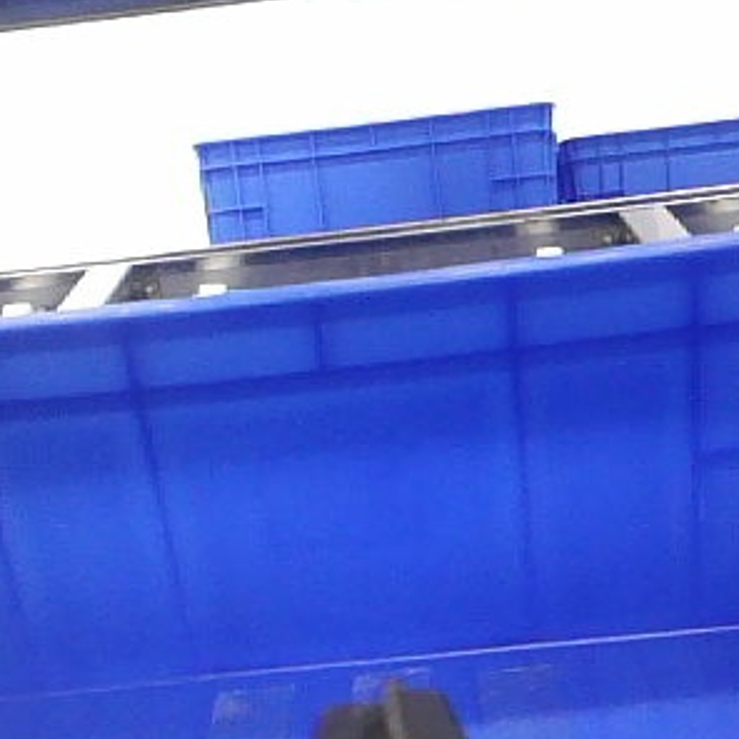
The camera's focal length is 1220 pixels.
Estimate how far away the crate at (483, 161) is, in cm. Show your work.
Real span: about 37.7 cm
Edge pixels: (205, 194), (555, 153)
Span in the image = sqrt((555 - 205)^2 + (194 - 153)^2) = 352 px
Distance = focal length * real span / span in the image = 1220 * 37.7 / 352 = 130.7 cm
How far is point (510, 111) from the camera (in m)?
1.291
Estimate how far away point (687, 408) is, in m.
0.438
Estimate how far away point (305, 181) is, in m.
1.316
